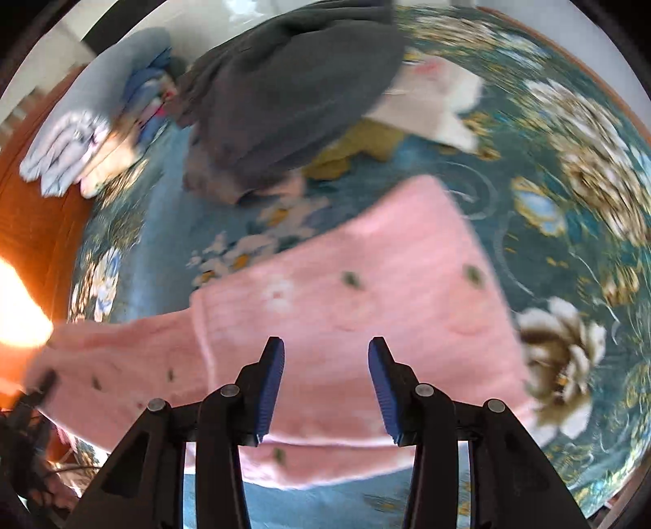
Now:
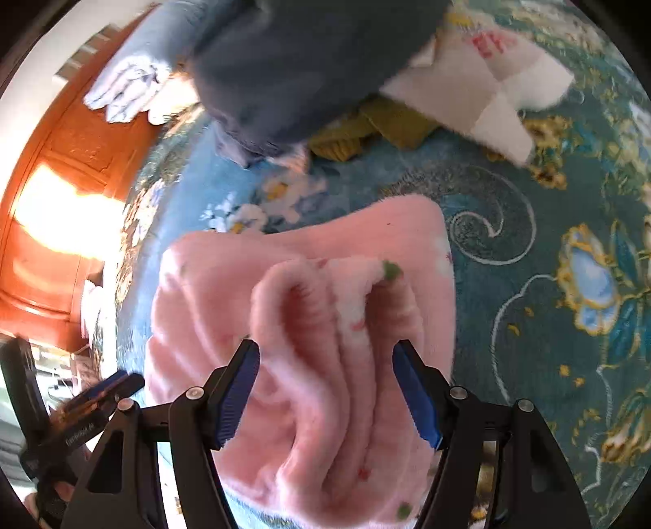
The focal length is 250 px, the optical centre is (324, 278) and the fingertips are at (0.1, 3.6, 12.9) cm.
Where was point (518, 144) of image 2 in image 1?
[464, 137]
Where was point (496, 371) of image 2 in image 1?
[513, 279]
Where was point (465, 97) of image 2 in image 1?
[424, 112]
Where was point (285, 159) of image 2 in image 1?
[280, 187]
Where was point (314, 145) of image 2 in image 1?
[307, 170]
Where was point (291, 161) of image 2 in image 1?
[287, 188]
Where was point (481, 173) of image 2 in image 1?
[444, 164]
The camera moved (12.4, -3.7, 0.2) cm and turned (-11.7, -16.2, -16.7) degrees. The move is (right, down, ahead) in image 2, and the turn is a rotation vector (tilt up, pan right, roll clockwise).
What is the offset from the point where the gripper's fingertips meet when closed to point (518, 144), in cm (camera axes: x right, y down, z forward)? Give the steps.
In image 1: (464, 137)
Lens distortion: too large to triangulate
Estimated depth ≈ 14.4 cm
Right of the camera ≈ 17.1 cm
Down from the camera ≈ -11.8 cm
Offset = (right, down, depth) - fingertips = (17.1, -11.8, 14.4) - (0.1, 3.6, 12.9) = (17.0, -15.4, 1.5) cm
Between the fingers? no
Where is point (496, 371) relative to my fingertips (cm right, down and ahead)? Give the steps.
In image 1: (513, 279)
Lens distortion: too large to triangulate
Estimated depth ≈ 14.9 cm
Right of the camera ≈ 13.2 cm
Down from the camera ≈ 7.2 cm
Offset = (right, down, depth) - fingertips = (13.2, 7.2, 14.9) - (0.1, 3.6, 12.9) = (13.1, 3.6, 2.0) cm
Between the fingers? no
